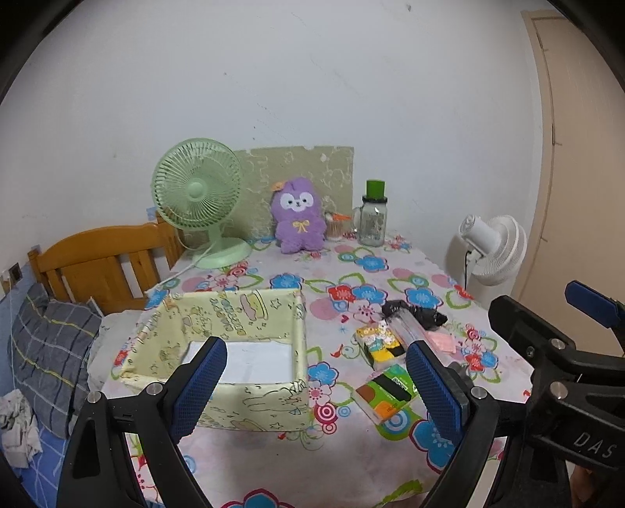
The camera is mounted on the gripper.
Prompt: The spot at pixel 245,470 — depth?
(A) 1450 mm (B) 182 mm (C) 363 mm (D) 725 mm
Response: B

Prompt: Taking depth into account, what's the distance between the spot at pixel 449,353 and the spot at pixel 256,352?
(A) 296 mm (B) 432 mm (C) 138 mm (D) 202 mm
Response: A

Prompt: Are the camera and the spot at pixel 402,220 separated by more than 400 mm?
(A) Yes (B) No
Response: A

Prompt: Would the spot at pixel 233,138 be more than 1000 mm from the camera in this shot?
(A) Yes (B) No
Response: B

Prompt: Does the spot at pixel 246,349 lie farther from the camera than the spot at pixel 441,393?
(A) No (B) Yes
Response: B

